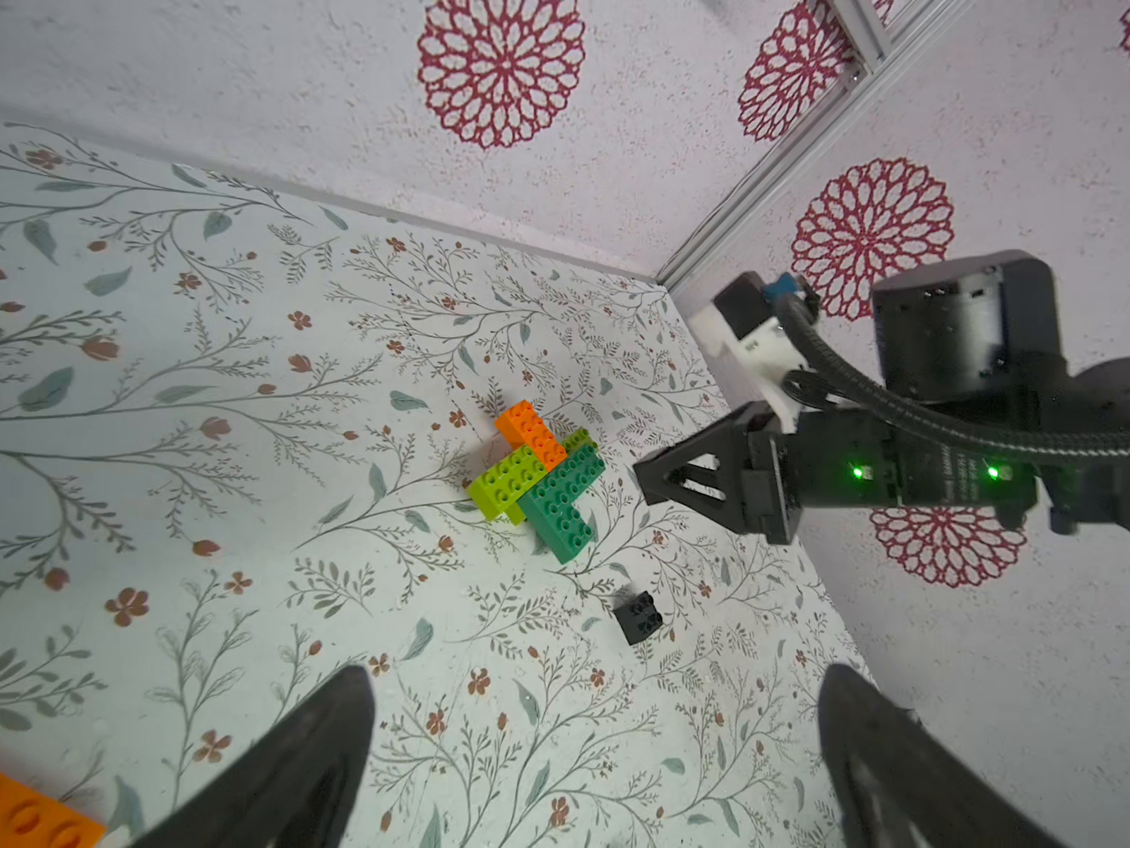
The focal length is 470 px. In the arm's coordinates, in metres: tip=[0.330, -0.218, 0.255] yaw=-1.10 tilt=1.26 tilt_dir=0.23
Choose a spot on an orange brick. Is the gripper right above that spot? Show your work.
Orange brick: pixel (520, 422)
Where the gripper would land: (314, 789)
Gap right in the picture ≈ 0.070 m
Gap up in the picture ≈ 0.248 m
Picture right, in the arm's axes = (cos(yaw), sin(yaw)) = (cos(-1.10), sin(-1.10)) = (0.454, -0.891)
Picture up, in the arm's axes = (-sin(yaw), cos(yaw)) = (0.891, 0.454)
Move = gap right · picture right + gap up · picture up = 0.070 · (0.454, -0.891) + 0.248 · (0.891, 0.454) = (0.253, 0.050) m
Goal = tip + move = (0.330, -0.218) + (0.253, 0.050) = (0.583, -0.168) m
Distance to move = √(0.253² + 0.050²) = 0.258 m
Lined up (within 0.02 m)? 0.258 ≥ 0.02, so no
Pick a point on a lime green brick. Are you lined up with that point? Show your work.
Lime green brick: pixel (520, 469)
Where the gripper would land: (314, 789)
Gap right in the picture ≈ 0.077 m
Gap up in the picture ≈ 0.204 m
Picture right, in the arm's axes = (cos(yaw), sin(yaw)) = (cos(-1.10), sin(-1.10)) = (0.454, -0.891)
Picture up, in the arm's axes = (-sin(yaw), cos(yaw)) = (0.891, 0.454)
Move = gap right · picture right + gap up · picture up = 0.077 · (0.454, -0.891) + 0.204 · (0.891, 0.454) = (0.217, 0.024) m
Goal = tip + move = (0.330, -0.218) + (0.217, 0.024) = (0.547, -0.194) m
Distance to move = √(0.217² + 0.024²) = 0.218 m
Lined up (within 0.02 m)? 0.218 ≥ 0.02, so no
